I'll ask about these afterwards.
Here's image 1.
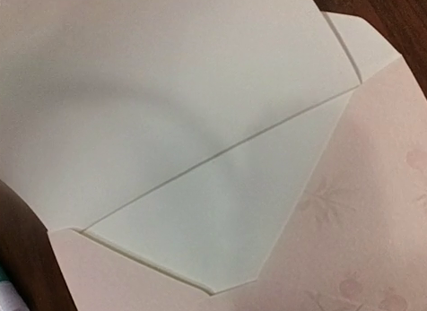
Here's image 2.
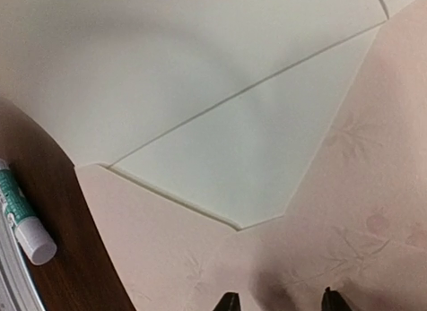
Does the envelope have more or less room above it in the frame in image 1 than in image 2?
more
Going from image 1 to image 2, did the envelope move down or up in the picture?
up
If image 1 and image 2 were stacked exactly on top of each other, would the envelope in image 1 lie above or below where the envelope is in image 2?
below
